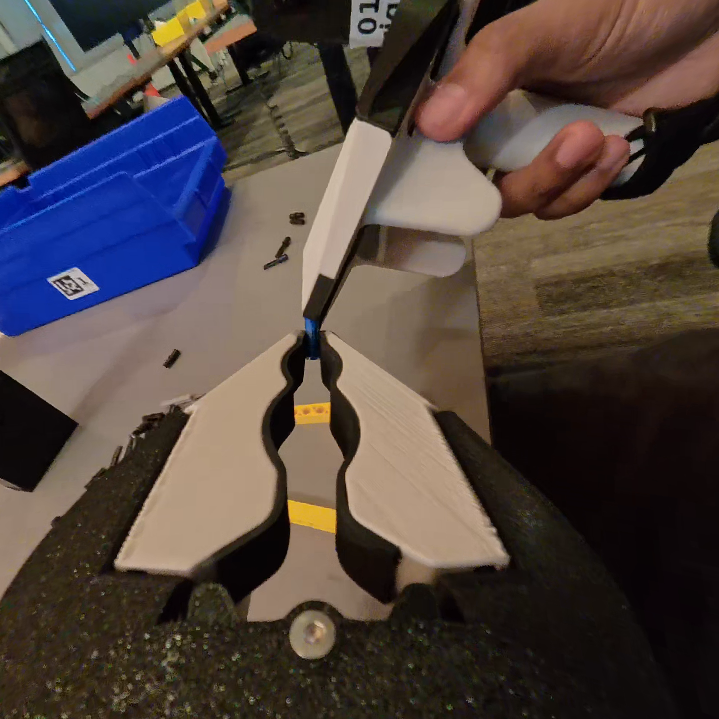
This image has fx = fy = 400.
What depth would a depth sensor at the camera report for point (158, 245)? Use a full sentence.
=> The camera's distance to point (158, 245) comes out to 368 millimeters.
How far does the camera sit from point (206, 623)? Use a full sentence.
=> The distance between the lens and point (206, 623) is 49 millimeters.
Quick one: depth of point (180, 120)? Use a full sentence.
=> From the viewpoint of this photo, point (180, 120) is 471 millimeters away.
What's the z-distance of point (175, 93) from the camera? Use a full sentence.
=> The camera is separated from point (175, 93) by 4486 millimeters.
Out of point (575, 338) and point (45, 385), which is closer in? Use a full sentence.
=> In the depth comparison of point (575, 338) and point (45, 385), the closer one is point (45, 385).
Distance from point (692, 437) to point (45, 385)? Use a full sentence.
=> The 3D distance between point (45, 385) and point (692, 437) comes to 470 millimeters.
